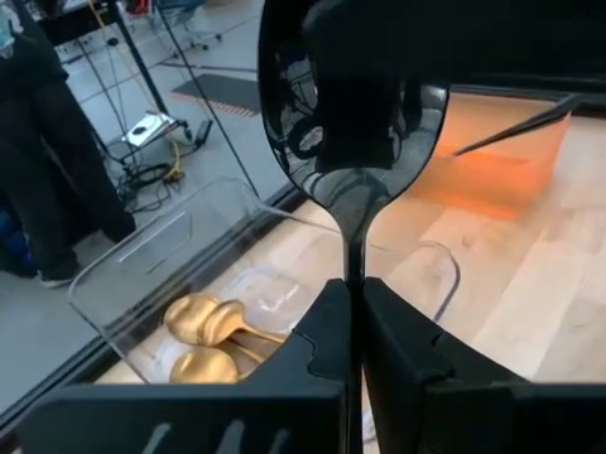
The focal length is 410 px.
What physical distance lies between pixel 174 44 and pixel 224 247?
4.639 meters

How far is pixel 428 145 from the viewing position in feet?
0.317

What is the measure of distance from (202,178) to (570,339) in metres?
2.308

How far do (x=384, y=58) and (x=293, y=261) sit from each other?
365mm

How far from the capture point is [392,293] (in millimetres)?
93

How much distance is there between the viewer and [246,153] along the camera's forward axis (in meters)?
2.509

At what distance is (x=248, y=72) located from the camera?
3.659 m

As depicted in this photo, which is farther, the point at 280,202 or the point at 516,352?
the point at 280,202

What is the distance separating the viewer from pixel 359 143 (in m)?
0.096

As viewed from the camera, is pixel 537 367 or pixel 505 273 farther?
pixel 505 273

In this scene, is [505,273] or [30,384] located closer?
[505,273]

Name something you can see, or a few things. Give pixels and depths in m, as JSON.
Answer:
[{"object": "dark silvery spoon", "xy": [346, 114], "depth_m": 0.094}, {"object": "bowl", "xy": [284, 289], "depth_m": 0.400}]

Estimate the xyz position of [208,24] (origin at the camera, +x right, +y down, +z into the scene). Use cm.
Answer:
(-112.3, -242.1, 490.4)

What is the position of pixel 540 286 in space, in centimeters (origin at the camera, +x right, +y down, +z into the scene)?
(19.4, 4.9, 32.7)

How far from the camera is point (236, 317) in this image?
0.355 m

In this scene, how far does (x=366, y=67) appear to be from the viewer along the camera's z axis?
0.234 ft

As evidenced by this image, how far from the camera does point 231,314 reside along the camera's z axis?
35.7 cm

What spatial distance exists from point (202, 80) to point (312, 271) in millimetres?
3825
